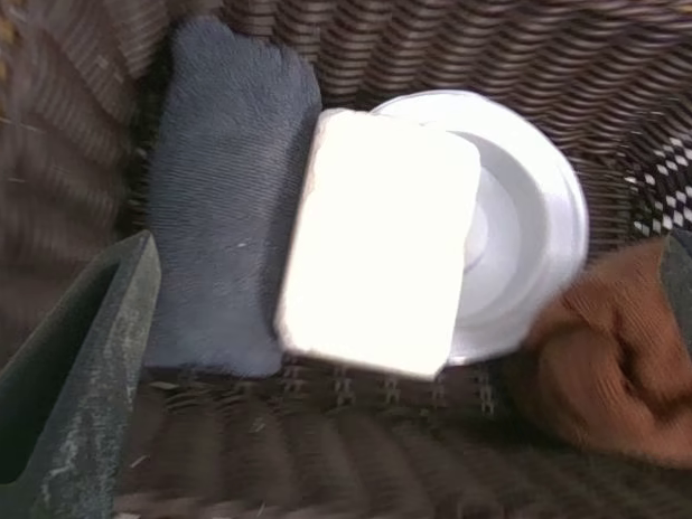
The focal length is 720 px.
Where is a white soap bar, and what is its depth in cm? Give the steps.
Position in the image: (393, 168)
Endpoints: (356, 365), (405, 121)
Span in pixels = sqrt((405 - 356)^2 + (365 - 121)^2) = 249 px
Physical span ≈ 9.4 cm
Distance = focal length * physical span / span in pixels = 720 * 9.4 / 249 = 27.2 cm
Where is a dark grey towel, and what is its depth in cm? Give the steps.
Position in the image: (244, 95)
Endpoints: (199, 368), (250, 38)
Span in pixels = sqrt((250 - 199)^2 + (368 - 38)^2) = 334 px
Physical span ≈ 12.3 cm
Distance = focal length * physical span / span in pixels = 720 * 12.3 / 334 = 26.5 cm
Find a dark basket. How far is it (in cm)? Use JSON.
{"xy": [328, 464], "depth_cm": 23.9}
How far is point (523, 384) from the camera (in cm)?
28.8
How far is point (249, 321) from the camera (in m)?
0.244
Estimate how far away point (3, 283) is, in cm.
19.9
